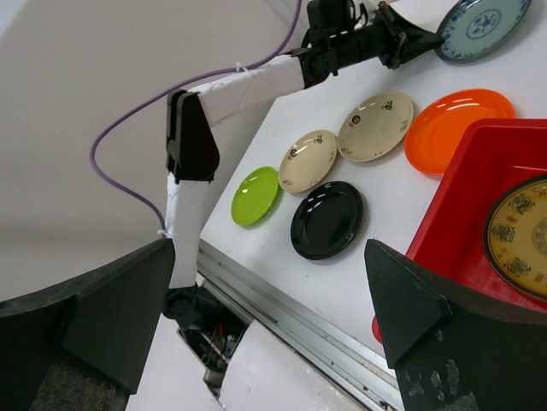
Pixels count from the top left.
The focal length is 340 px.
Point (22, 87) — depth? A rough figure will do. Use a full sentence. As far as I can tell, point (22, 87) is 660 mm from the camera.
Based on this photo, what's the distance between point (497, 311) and point (69, 68)? A rough figure will do. Use a full sentence. The straight-line distance between point (497, 311) and point (69, 68) is 856 mm.
Point (316, 390) is it farther from camera than point (14, 223)? Write 1 for yes and 0 for no. 0
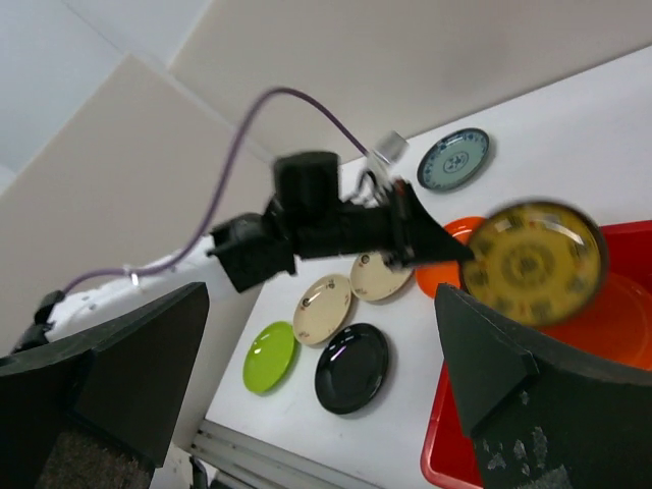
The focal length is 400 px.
Point (94, 197) — depth? A rough figure will do. Use a full sentence. As far as I can tell, point (94, 197) is 833 mm from the camera.
Based on this photo, what's the distance between point (565, 120) and point (434, 74)? A rough figure will do. Use a full sentence. The straight-line distance between point (565, 120) and point (434, 74) is 261 mm.
Point (179, 371) is it farther from camera than point (483, 100)? Write 1 for yes and 0 for no. 0
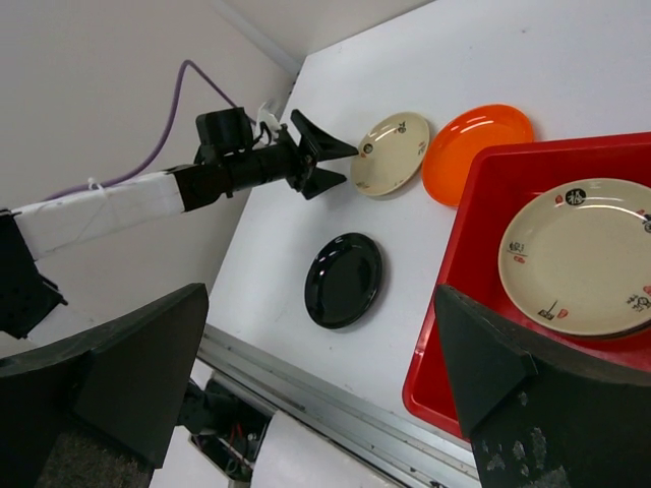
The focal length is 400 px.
Point (40, 318) — depth? A rough figure will do. Use a full sentence. As far as I can tell, point (40, 318) is 434 mm from the camera.
Based on this photo, what's the distance between point (365, 159) and point (40, 318)? A rough figure will do. Use a full sentence. The straight-line distance between point (365, 159) and point (40, 318) is 502 mm.
Point (310, 63) is it farther from camera than point (611, 253)? Write 1 for yes and 0 for no. 1
